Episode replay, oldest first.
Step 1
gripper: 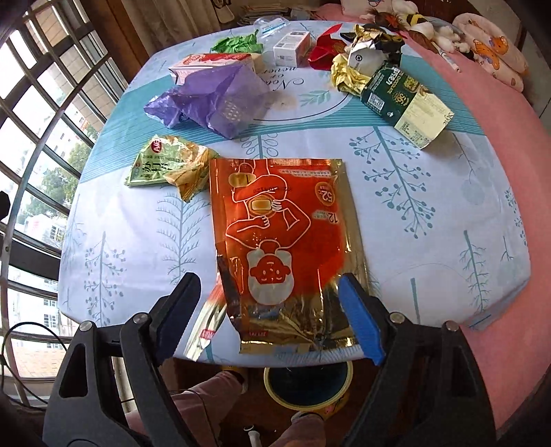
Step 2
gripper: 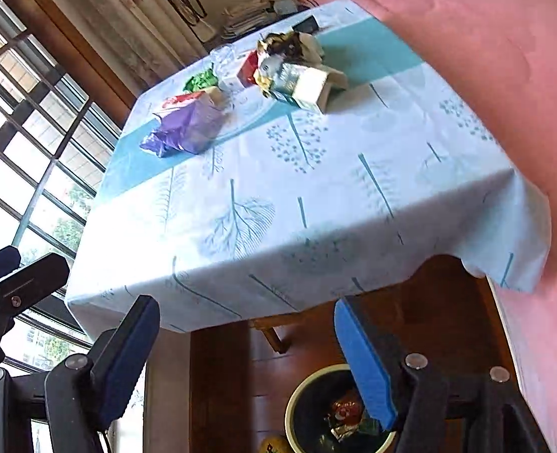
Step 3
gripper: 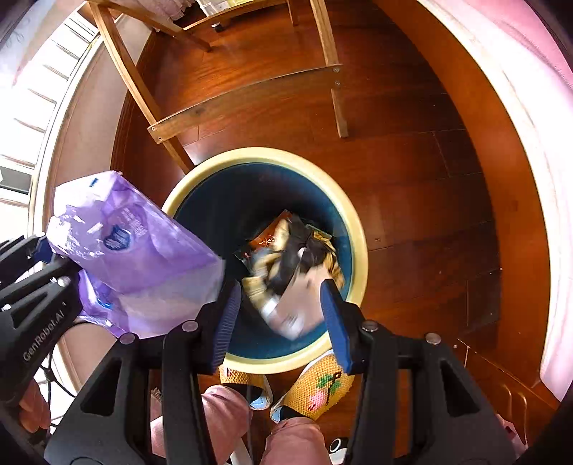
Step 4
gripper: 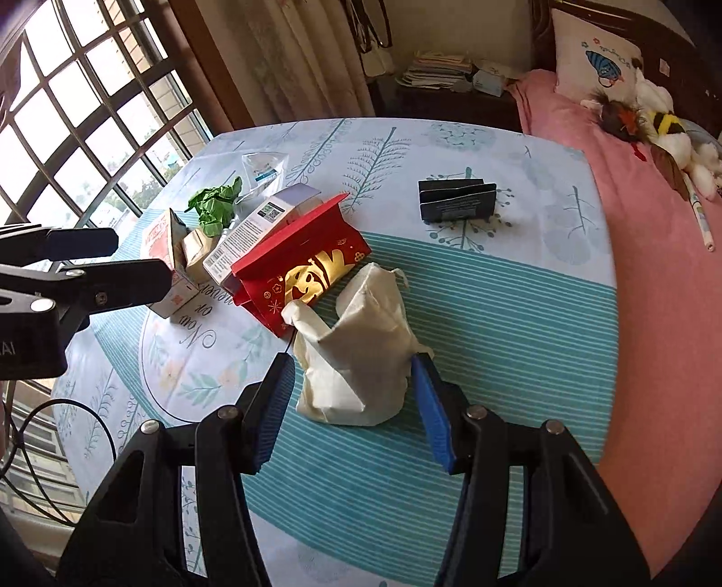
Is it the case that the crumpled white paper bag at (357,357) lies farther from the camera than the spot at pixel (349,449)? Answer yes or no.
no

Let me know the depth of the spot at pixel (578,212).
approx. 18.4 cm

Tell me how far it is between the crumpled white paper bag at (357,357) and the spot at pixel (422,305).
approx. 7.9 cm

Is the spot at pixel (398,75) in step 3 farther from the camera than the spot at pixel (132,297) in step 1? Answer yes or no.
yes

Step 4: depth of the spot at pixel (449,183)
approx. 21.8 cm

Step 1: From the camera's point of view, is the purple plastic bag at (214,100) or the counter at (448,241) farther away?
the purple plastic bag

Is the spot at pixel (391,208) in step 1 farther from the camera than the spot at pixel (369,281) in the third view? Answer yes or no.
no

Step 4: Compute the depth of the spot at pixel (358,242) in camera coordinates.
approx. 19.4 cm

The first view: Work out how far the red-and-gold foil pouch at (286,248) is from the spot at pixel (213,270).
approx. 6.6 cm

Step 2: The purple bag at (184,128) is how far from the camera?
approx. 46.1 cm

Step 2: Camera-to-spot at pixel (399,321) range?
approx. 81.1 cm

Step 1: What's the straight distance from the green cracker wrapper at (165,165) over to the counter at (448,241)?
approx. 29.1 cm

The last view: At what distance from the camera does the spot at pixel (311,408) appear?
approx. 15.1 cm

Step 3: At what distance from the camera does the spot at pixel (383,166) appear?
approx. 42.2 cm

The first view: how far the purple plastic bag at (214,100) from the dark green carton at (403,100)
approx. 19.4 cm

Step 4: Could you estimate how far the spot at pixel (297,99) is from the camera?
approx. 72.2 cm

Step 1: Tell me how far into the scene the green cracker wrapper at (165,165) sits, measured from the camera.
approx. 20.4 cm

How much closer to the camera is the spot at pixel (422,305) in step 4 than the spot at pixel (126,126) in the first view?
8.6 cm

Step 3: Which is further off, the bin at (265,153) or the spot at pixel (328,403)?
the spot at pixel (328,403)

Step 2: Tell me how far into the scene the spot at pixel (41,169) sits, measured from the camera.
approx. 67.8 cm

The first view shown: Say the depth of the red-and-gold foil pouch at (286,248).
approx. 13.7 cm

